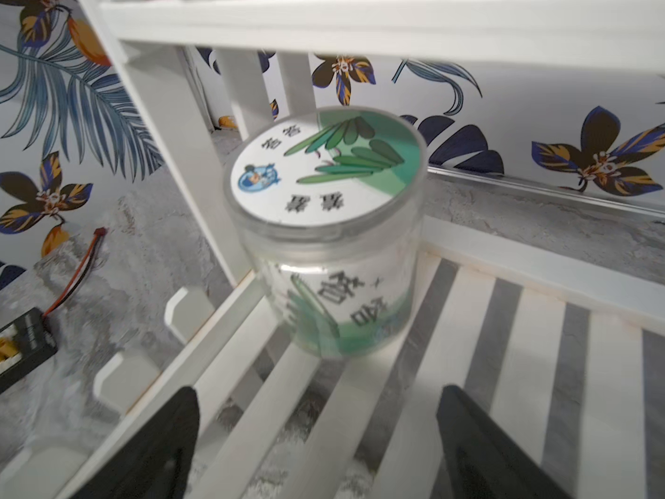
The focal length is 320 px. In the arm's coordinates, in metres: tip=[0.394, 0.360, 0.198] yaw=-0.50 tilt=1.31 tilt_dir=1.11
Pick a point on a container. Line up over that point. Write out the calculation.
Container: at (324, 181)
Where the gripper would land: (341, 461)
Error right in the image ≈ 0.004 m
Error up in the image ≈ 0.061 m
Image right, in the arm's axes = (cos(yaw), sin(yaw)) = (cos(-0.50), sin(-0.50)) = (0.878, -0.479)
Image up, in the arm's axes = (-sin(yaw), cos(yaw)) = (0.479, 0.878)
Move = error right × image right + error up × image up = 0.004 × (0.878, -0.479) + 0.061 × (0.479, 0.878) = (0.033, 0.052) m
Goal = tip + move = (0.394, 0.360) + (0.033, 0.052) = (0.427, 0.412) m
Distance to move = √(0.033² + 0.052²) = 0.062 m
Lined up to begin with (within 0.02 m)? 0.062 ≥ 0.02, so no
